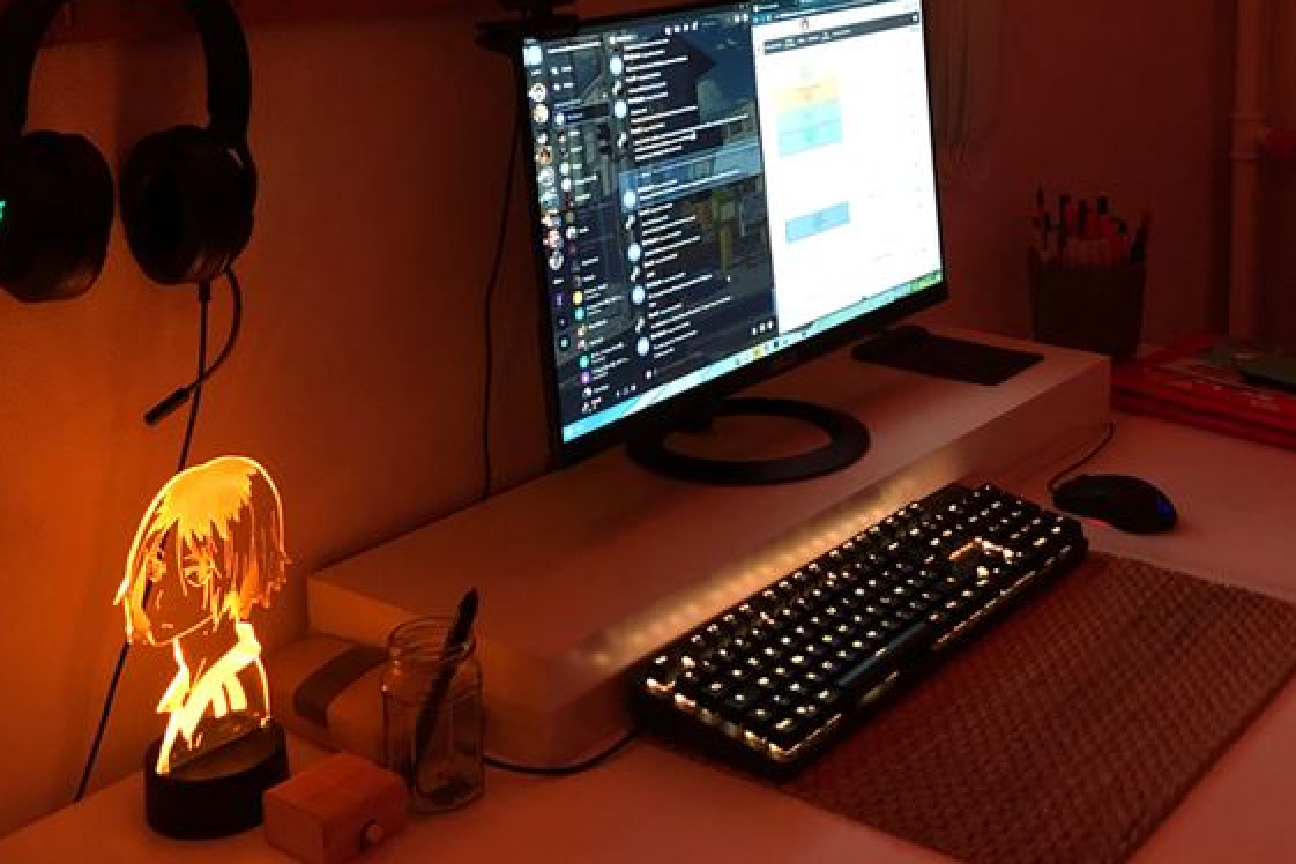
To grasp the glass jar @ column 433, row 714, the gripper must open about 0.07 m.
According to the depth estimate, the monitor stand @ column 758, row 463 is 2.23 m from the camera.
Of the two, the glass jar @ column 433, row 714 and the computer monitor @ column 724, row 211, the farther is the computer monitor.
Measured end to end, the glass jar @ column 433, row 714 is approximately 0.13 m.
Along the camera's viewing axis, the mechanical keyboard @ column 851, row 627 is 1.97 m out.
